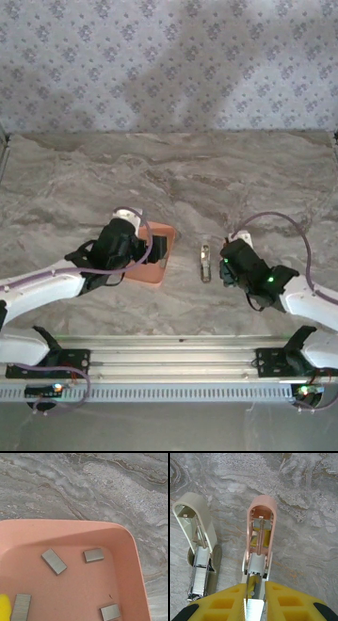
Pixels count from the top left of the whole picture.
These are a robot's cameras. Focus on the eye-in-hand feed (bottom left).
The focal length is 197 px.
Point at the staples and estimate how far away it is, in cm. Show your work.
Pixel: (54, 561)
Opposite edges: (45, 551), (62, 571)
Span in the image = sqrt((62 - 45)^2 + (571 - 551)^2) = 26 px
Physical span ≈ 2.6 cm
Distance = focal length * physical span / span in the image = 197 * 2.6 / 26 = 19.7 cm
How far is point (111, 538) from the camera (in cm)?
20.1
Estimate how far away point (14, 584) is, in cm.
18.0
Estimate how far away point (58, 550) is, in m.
0.204
